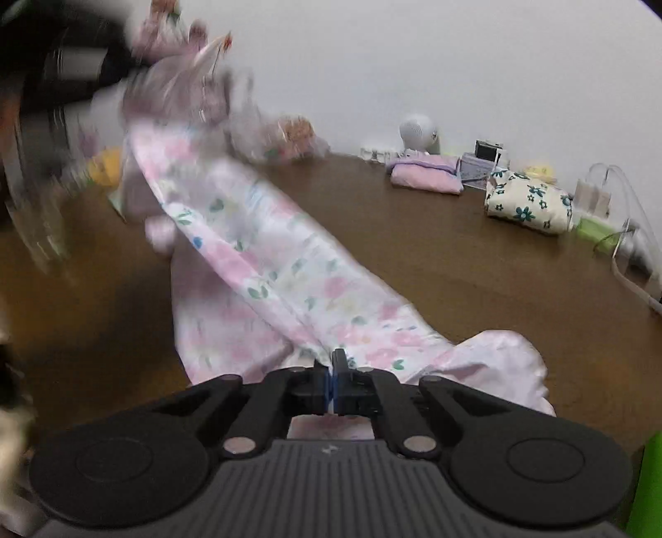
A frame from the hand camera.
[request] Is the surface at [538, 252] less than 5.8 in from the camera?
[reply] No.
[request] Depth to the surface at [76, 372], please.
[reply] 177 mm.
